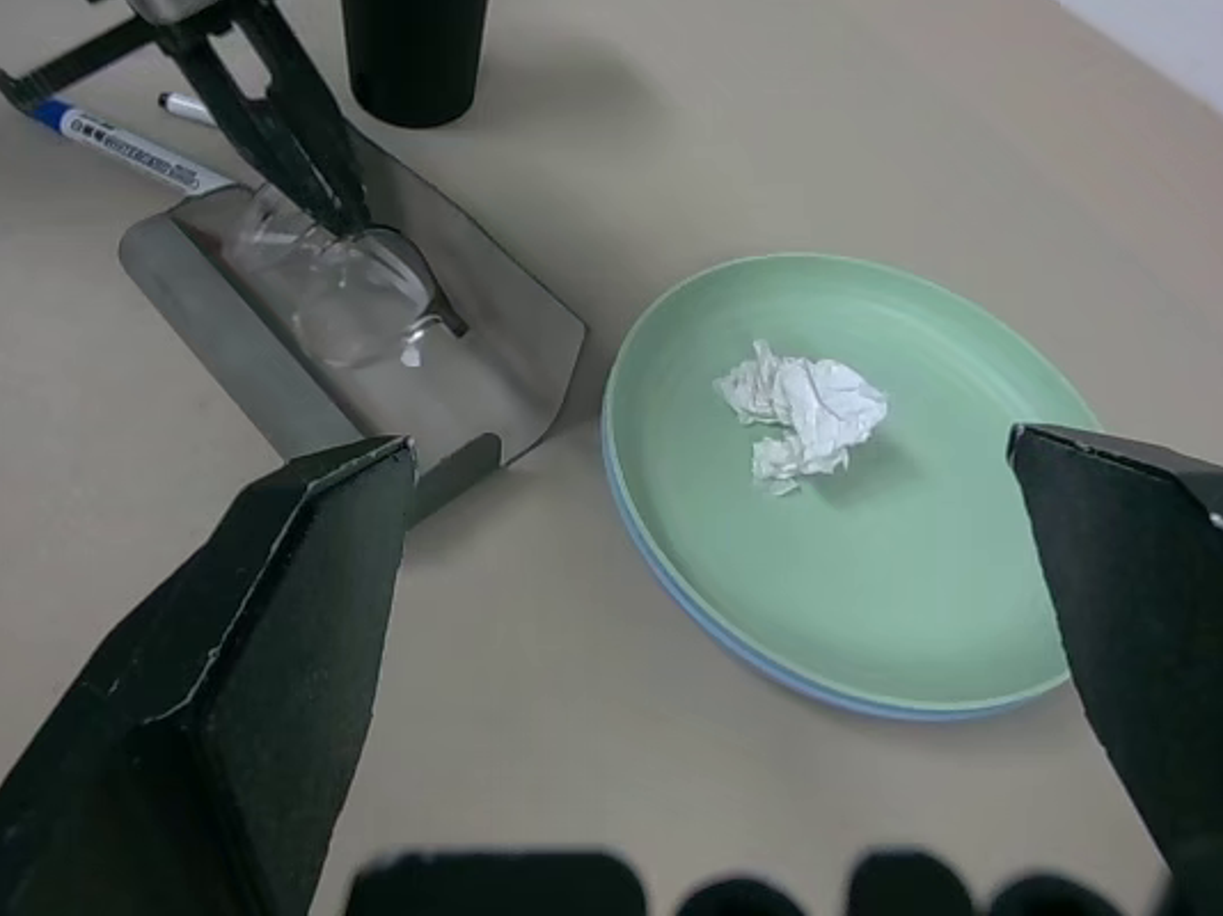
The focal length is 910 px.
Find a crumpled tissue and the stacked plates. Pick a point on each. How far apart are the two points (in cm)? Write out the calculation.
Crumpled tissue: at (805, 408), depth: about 31.6 cm
Stacked plates: at (917, 573), depth: about 31.0 cm
Gap across the image: about 6.8 cm
Depth gap = 31.6 - 31.0 = 0.6 cm
Distance = sqrt(gap across the image^2 + depth gap^2) = sqrt(6.8^2 + 0.6^2) = 6.8 cm
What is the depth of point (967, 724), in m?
0.287
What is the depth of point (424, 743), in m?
0.251
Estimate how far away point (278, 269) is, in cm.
32.0
